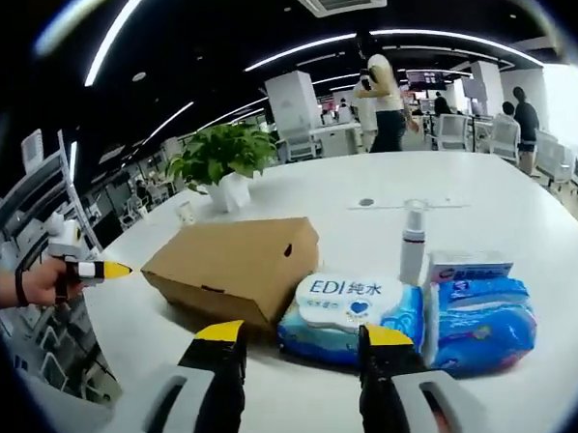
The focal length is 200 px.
(1) what is distance of the surface at (302, 120) to the camera
Round it.
Solution: Close to 4.90 m.
(2) what is distance of the surface at (188, 310) to the camera
Round it.
Solution: Close to 0.30 m.
(3) what is distance of the surface at (321, 362) to the camera
Round it.
Solution: Close to 0.18 m.
(4) what is distance of the surface at (308, 291) to the camera
Round it.
Solution: Close to 0.20 m.
(5) what is distance of the surface at (270, 67) to the camera
Round it.
Solution: Close to 4.03 m.
(6) what is distance of the surface at (224, 187) to the camera
Round it.
Solution: Close to 0.66 m.
(7) Need depth of the surface at (151, 250) from the camera. Round it.
Solution: The camera is 0.63 m from the surface at (151, 250).
